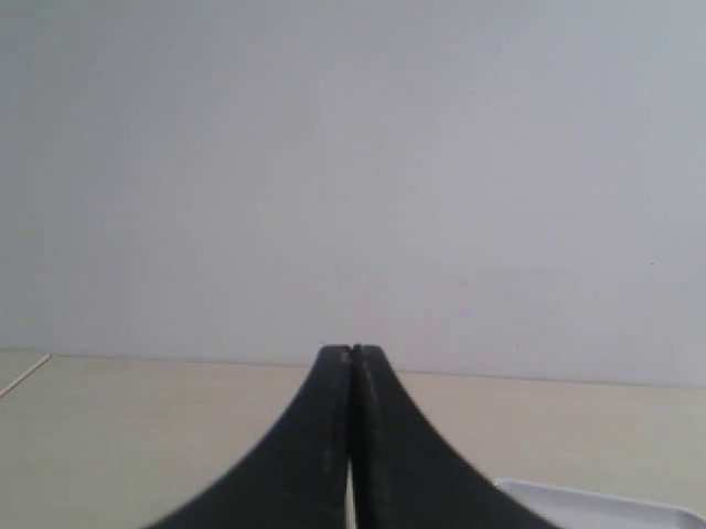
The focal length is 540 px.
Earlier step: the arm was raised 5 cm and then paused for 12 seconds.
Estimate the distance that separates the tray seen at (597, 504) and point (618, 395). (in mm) About 242 mm.
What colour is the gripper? The gripper is black.
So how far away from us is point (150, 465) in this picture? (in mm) About 503 mm.
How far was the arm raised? The arm was raised 5 cm.
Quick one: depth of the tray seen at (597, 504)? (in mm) About 479 mm.
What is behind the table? There is a plain, pale grey wall behind the table.
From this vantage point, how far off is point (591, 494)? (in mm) About 486 mm.
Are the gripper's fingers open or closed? Closed, or nearly so
